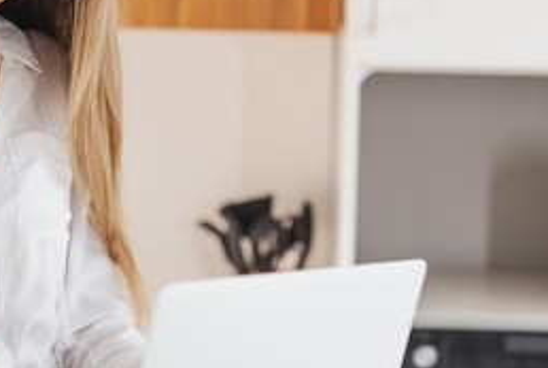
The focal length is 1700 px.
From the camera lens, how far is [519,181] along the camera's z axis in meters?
3.20

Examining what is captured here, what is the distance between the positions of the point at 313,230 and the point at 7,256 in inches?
52.0

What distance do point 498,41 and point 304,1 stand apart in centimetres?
42

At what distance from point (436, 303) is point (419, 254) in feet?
1.37

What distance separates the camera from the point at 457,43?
2.70 metres

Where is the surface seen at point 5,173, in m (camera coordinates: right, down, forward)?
(-0.28, -0.01, 1.76)

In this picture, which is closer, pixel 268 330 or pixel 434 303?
pixel 268 330

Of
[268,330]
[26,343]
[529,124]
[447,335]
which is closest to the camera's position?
[268,330]

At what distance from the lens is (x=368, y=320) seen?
1343mm

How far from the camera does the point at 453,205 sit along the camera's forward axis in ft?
10.5

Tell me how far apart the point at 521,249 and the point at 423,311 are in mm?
541

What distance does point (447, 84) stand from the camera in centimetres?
318

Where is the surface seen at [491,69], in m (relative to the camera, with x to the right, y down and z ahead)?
(0.35, -0.18, 2.72)

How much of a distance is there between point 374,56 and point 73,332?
41.2 inches

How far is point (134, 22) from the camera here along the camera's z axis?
9.77ft

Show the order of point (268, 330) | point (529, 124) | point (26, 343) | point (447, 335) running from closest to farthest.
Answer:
point (268, 330)
point (26, 343)
point (447, 335)
point (529, 124)

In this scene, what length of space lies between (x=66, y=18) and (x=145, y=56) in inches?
45.8

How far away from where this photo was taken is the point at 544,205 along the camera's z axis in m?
3.21

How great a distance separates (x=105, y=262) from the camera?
5.98 feet

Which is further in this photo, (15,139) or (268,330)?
(15,139)

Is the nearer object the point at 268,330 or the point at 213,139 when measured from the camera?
the point at 268,330

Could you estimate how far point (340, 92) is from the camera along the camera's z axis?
2800mm

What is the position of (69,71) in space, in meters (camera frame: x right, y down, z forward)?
(-0.22, -0.12, 1.85)
